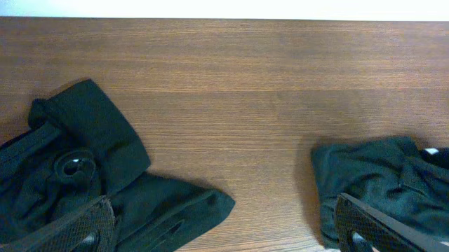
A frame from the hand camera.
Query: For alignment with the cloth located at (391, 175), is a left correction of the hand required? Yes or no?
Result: No.
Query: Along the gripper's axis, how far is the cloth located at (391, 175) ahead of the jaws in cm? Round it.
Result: 21cm.
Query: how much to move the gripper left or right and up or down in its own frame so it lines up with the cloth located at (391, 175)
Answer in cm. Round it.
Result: Right by 26cm, down by 15cm.
